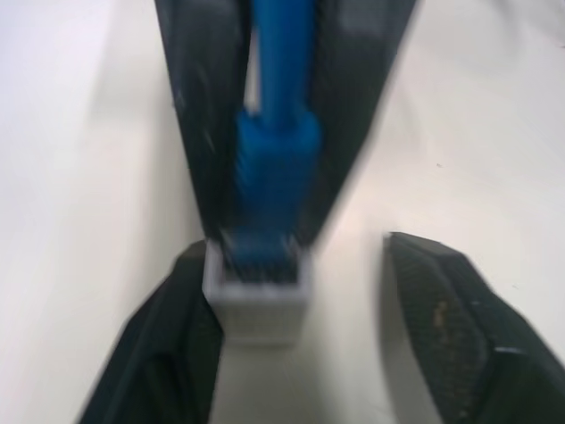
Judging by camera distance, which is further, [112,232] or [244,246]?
[112,232]

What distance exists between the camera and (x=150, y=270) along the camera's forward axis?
10.2 cm

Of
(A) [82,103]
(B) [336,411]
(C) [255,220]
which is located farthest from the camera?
(A) [82,103]

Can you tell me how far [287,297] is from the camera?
7.0cm

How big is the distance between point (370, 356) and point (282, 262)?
0.138 feet

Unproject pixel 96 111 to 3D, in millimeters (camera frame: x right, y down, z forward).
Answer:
(-69, -38, 130)

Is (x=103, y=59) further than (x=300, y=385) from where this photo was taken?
Yes

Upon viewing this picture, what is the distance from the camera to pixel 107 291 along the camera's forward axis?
0.099m

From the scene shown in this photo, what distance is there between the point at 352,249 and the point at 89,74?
0.397ft

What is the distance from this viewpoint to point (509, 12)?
16.0cm

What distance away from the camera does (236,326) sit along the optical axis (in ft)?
0.263

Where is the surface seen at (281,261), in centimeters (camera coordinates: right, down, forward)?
(0.0, 1.0, 7.0)

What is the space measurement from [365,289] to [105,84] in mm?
122

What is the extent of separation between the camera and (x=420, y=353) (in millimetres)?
79

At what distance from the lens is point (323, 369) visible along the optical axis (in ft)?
0.294

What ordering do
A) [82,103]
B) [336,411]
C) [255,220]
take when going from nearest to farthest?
[255,220], [336,411], [82,103]

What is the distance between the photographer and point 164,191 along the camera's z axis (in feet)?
0.378

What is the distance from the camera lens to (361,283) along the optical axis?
0.329 ft

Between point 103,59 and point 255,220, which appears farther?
point 103,59

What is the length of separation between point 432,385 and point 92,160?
0.120 metres

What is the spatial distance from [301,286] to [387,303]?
0.038 metres

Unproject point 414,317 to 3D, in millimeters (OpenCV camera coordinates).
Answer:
(32, 26, 85)

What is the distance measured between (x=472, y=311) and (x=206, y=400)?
54 mm
